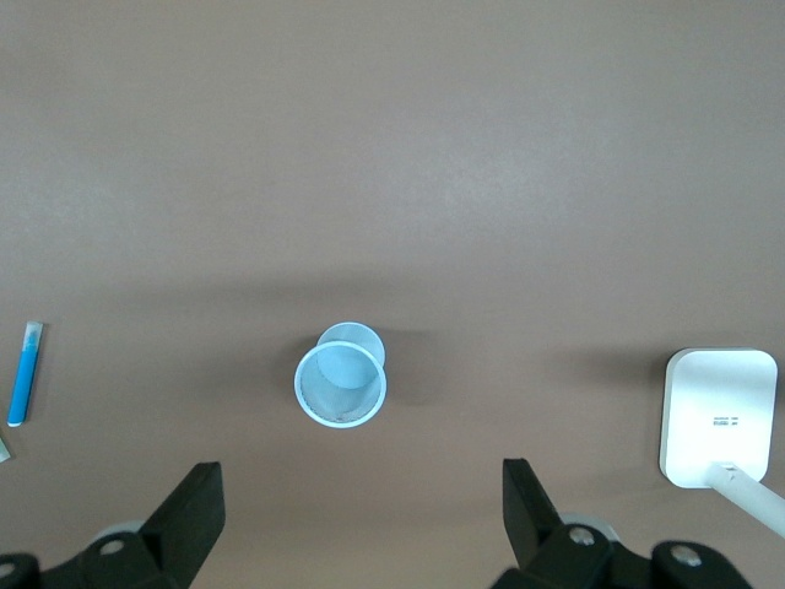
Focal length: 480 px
- distance, fingertips to the blue cup seen at [339, 379]: 402 mm
